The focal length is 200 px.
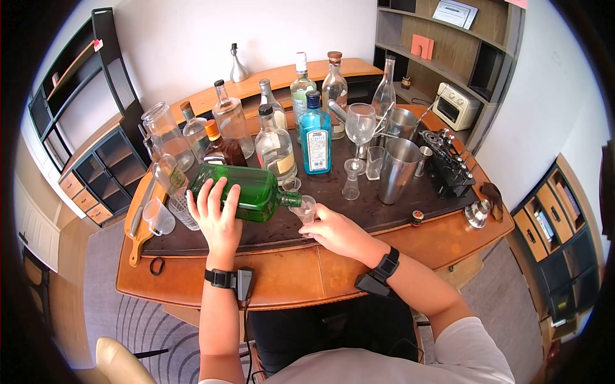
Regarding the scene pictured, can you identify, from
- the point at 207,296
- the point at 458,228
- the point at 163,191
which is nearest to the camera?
the point at 207,296

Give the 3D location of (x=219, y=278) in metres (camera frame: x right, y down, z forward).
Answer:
(-0.181, 0.166, 0.315)

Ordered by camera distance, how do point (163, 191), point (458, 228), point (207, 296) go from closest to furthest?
point (207, 296)
point (458, 228)
point (163, 191)

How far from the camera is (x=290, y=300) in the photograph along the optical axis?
14.01 inches

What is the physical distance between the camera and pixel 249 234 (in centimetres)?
46.2

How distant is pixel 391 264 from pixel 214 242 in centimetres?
33.3

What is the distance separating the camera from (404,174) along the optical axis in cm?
40.5

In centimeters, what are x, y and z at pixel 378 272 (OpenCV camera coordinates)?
(12.2, 15.7, 34.4)

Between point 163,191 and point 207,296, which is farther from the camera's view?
point 163,191

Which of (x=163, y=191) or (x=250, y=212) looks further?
(x=163, y=191)

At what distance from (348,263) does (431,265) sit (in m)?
0.20

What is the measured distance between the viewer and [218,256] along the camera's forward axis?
0.33 meters

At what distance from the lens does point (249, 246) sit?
439 millimetres

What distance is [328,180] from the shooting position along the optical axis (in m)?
0.56

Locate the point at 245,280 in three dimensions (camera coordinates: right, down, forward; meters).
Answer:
(-0.135, 0.175, 0.338)

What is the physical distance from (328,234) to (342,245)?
0.110 ft

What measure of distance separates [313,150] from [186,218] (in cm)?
37.1

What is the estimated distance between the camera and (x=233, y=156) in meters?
0.50

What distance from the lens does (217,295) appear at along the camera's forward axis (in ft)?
0.99

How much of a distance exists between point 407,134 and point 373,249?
0.32m

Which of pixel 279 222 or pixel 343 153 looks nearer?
pixel 279 222

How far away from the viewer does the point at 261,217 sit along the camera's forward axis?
0.34m

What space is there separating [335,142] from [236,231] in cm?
44.0
